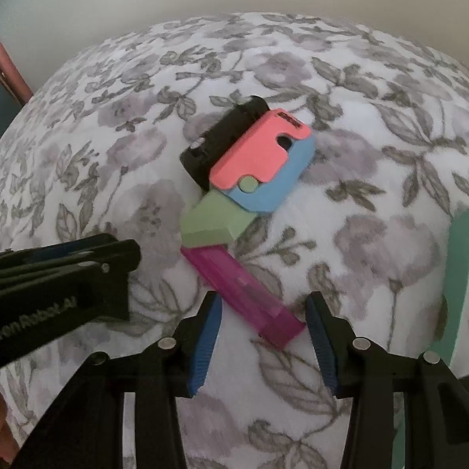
<question>I'm about to grab the magenta case. How wide is it?</question>
<answer>~2.0 cm.</answer>
<question>how far away is the teal tray from the camera in this shot</question>
<answer>~10.0 cm.</answer>
